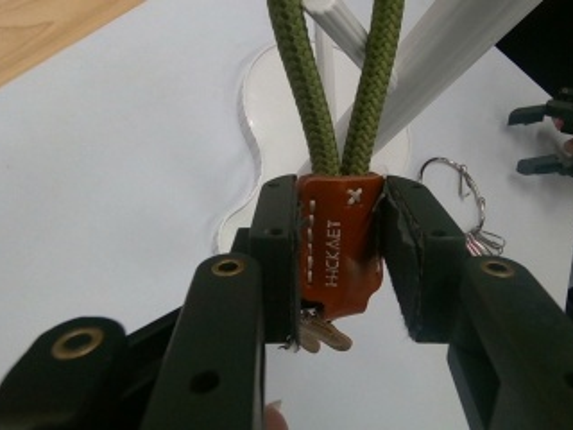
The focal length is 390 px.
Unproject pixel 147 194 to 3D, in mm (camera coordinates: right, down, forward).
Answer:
(-95, -14, 275)

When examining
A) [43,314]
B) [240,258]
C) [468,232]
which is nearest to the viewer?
[240,258]

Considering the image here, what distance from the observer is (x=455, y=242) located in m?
0.07

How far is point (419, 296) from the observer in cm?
7.9

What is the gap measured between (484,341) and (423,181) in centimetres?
33.4

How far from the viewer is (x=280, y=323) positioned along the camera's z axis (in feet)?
0.27

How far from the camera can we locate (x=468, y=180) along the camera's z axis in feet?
1.31

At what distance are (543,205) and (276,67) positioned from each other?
0.35 metres

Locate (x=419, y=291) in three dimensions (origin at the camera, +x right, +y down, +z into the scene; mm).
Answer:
(28, 16, 79)

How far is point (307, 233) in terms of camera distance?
101 millimetres

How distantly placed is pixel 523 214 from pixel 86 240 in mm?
426

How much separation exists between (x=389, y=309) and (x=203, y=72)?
0.25 metres

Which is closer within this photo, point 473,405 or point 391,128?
point 473,405

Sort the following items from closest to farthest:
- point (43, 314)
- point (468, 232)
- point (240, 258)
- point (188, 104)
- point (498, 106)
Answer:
point (240, 258) → point (43, 314) → point (188, 104) → point (468, 232) → point (498, 106)

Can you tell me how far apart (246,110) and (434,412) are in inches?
11.11

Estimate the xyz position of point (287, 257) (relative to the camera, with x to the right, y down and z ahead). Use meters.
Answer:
(0.000, 0.009, 0.079)

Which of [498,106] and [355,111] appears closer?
[355,111]

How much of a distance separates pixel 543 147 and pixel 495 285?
520mm

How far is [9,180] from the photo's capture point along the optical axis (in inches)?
9.80

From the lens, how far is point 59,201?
10.00 inches

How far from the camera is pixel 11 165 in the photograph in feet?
0.83

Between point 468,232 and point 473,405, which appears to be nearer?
point 473,405

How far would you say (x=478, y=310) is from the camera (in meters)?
0.07
